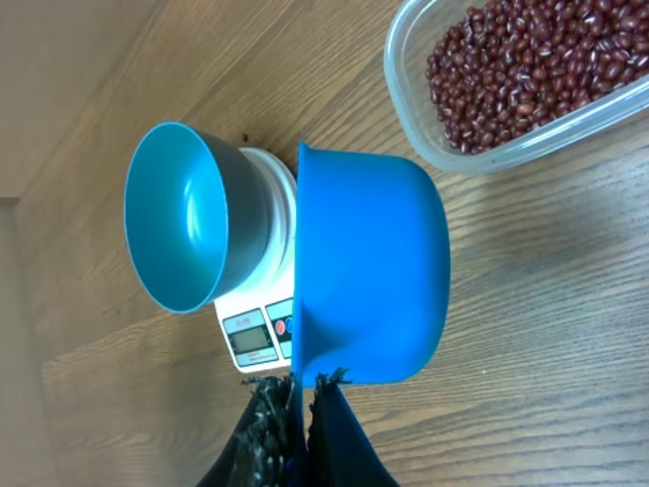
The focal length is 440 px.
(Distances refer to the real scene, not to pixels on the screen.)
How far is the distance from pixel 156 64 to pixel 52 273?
0.53m

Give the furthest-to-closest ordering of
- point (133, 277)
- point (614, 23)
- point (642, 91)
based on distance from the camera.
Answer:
point (133, 277), point (614, 23), point (642, 91)

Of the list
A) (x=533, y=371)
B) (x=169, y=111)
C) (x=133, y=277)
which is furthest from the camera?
(x=133, y=277)

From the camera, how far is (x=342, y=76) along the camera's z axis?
380 mm

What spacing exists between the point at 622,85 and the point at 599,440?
0.687 ft

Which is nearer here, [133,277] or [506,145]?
[506,145]

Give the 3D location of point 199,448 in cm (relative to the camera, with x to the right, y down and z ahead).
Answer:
(-16.1, 26.3, 55.7)

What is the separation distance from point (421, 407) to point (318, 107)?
27.2 cm

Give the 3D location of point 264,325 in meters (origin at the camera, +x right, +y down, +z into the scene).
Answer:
(-0.060, 0.081, 0.437)

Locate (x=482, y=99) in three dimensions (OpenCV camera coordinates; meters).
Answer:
(0.092, -0.084, 0.258)

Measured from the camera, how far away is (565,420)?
0.941ft

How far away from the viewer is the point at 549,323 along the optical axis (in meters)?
0.29

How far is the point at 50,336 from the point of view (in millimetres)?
883

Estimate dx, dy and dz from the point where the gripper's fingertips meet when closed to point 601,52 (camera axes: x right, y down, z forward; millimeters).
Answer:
(139, -128, 122)

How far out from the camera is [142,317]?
2.062 feet

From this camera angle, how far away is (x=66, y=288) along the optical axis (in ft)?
2.65

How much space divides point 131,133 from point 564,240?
1.852ft

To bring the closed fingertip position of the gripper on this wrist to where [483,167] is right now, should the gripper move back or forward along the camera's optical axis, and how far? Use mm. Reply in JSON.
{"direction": "forward", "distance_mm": 146}

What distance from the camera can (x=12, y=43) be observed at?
0.55 metres

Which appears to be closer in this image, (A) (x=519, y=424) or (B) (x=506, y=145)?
(B) (x=506, y=145)

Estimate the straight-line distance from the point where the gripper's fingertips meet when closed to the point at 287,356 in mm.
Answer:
338

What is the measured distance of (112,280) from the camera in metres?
0.68

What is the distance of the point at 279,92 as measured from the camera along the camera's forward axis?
1.405ft

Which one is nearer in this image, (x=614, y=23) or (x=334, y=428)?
(x=334, y=428)

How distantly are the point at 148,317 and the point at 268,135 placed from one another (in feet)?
1.12

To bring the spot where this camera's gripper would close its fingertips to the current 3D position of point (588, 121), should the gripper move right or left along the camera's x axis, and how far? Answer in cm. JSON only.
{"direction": "right", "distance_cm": 12.8}

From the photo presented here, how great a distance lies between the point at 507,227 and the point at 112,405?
688 mm
